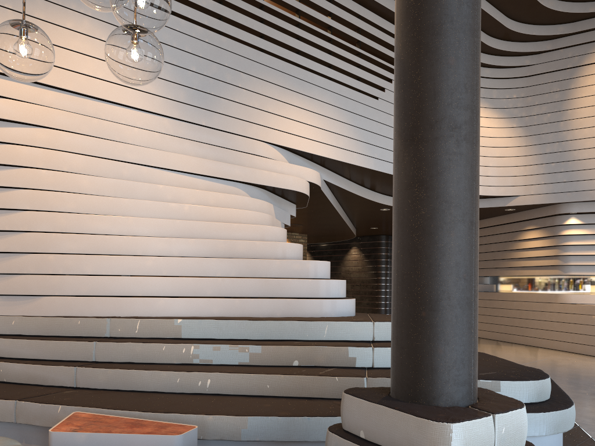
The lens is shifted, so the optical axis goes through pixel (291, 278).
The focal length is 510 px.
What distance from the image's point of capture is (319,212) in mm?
9361

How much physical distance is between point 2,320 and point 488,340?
1008 centimetres

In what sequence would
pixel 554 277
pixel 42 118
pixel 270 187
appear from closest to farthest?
pixel 42 118
pixel 270 187
pixel 554 277

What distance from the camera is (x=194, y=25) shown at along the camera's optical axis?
5372 mm

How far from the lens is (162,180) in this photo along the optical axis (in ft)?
16.7

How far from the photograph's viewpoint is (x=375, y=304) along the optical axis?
15.2 metres

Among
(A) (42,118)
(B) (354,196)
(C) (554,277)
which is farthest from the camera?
(C) (554,277)

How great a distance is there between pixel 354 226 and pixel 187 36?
8.29m

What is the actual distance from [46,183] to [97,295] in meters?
1.05

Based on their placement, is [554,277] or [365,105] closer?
[365,105]

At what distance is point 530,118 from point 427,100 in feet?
27.4

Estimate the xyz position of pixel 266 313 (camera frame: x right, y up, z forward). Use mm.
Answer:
(-222, -308, 4523)

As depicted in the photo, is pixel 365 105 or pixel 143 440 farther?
pixel 365 105

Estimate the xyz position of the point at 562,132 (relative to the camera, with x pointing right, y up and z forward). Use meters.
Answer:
(4.76, 2.57, 8.98)

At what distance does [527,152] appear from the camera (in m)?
9.30

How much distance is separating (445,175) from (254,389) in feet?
7.35

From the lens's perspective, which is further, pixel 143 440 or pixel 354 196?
pixel 354 196

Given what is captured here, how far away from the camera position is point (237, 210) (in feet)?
17.4

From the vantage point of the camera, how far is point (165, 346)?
4.05 metres

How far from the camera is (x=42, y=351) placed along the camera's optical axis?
4.17 m

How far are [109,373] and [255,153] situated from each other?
313 centimetres

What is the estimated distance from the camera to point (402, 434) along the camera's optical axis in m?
2.01

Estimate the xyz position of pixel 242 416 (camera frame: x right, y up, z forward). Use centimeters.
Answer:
(-31, -88, 326)
